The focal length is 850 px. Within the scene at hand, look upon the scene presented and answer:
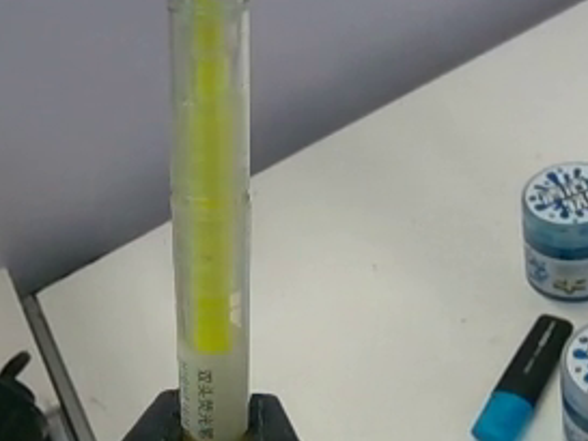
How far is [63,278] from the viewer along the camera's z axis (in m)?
0.786

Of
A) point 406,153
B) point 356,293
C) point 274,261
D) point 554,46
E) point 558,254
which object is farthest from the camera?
point 554,46

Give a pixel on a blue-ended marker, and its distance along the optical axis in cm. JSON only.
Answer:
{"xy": [518, 383], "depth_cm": 52.4}

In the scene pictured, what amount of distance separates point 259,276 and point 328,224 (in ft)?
0.241

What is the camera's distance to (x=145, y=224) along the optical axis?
0.804 metres

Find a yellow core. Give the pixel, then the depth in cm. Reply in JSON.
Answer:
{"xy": [207, 119], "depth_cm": 10.4}

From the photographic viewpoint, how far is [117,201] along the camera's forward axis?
778mm

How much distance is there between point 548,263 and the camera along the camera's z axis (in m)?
0.566

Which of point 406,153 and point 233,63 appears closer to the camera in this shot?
point 233,63

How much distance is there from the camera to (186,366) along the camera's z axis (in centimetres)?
11.7

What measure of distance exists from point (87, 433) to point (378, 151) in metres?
0.348

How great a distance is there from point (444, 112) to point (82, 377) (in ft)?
1.283

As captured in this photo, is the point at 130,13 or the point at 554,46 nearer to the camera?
the point at 130,13

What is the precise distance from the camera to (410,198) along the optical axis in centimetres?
69.9

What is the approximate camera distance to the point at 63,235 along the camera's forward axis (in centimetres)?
76.8

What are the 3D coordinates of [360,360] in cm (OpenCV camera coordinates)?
(4.6, 9.8, 58.6)

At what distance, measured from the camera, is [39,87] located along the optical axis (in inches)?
27.39

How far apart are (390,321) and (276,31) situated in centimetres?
30.5

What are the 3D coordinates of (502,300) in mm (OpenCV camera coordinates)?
(146, 56, 597)
